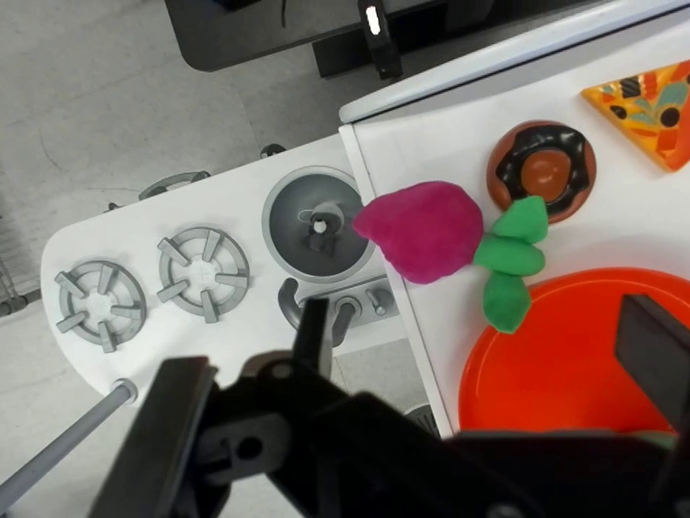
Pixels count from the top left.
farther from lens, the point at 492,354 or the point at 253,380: point at 492,354
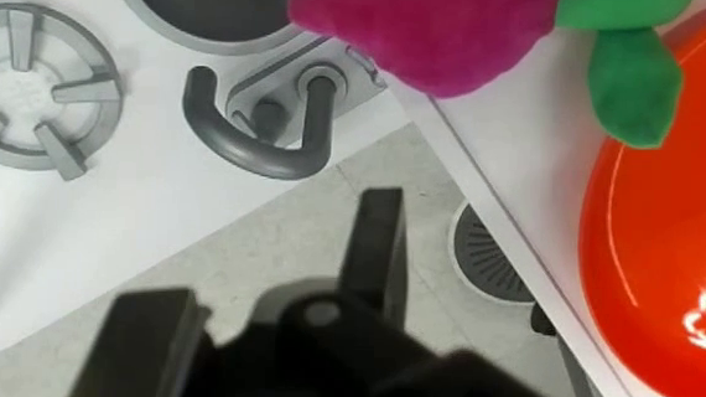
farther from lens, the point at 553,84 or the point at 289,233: point at 289,233
